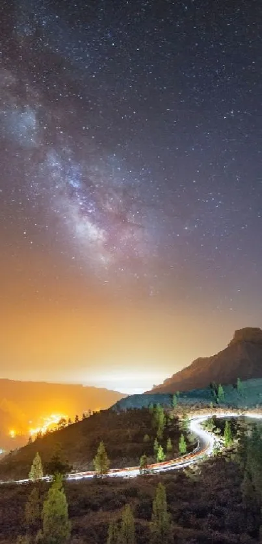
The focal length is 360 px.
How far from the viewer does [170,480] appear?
45.6 meters

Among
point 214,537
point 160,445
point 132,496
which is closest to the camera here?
point 214,537

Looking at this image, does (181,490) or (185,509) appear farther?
(181,490)

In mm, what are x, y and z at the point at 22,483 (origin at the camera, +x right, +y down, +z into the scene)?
(-15800, 30796, 52250)

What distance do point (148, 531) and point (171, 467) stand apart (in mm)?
26998

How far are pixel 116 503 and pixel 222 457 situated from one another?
904 inches

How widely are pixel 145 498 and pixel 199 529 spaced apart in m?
9.74

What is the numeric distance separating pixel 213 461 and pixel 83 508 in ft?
79.3

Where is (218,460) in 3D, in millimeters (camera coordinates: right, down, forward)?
(12875, 27912, 53062)

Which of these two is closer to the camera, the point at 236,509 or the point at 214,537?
the point at 214,537

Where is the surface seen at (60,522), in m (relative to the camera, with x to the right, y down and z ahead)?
(-5.30, 18.90, 27.08)

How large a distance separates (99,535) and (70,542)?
2.73 metres

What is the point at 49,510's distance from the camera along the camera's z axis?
89.4 ft

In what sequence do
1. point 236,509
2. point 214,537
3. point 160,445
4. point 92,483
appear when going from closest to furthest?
point 214,537
point 236,509
point 92,483
point 160,445

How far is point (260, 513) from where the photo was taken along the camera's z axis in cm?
3284

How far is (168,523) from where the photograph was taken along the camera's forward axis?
26.1 meters

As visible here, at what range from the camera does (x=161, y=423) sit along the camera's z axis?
79.9 m

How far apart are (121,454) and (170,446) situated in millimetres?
9587

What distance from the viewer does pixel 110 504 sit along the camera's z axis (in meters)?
37.5

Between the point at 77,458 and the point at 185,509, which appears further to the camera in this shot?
the point at 77,458

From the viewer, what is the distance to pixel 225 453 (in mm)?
56469

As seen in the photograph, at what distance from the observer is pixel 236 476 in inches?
1736

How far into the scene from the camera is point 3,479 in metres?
66.8
